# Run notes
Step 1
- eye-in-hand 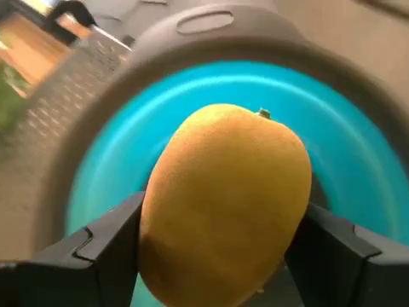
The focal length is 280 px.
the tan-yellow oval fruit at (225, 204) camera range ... 7.4 centimeters
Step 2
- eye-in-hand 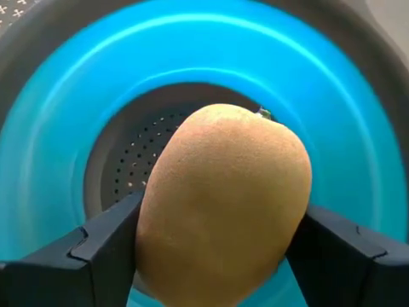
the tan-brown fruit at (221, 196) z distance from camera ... 7.4 centimeters
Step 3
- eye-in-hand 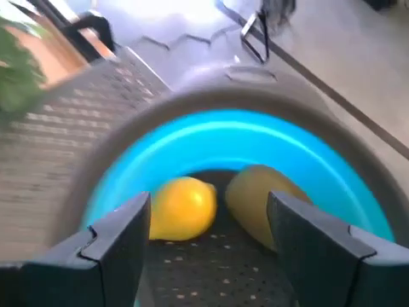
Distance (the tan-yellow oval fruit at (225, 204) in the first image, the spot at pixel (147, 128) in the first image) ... 12.1 centimeters
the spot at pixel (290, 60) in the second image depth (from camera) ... 15.2 centimeters
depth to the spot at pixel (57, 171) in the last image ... 22.3 centimeters
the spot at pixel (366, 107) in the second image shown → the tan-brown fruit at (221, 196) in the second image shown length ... 10.4 centimeters
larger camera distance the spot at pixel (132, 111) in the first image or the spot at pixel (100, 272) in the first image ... the spot at pixel (132, 111) in the first image
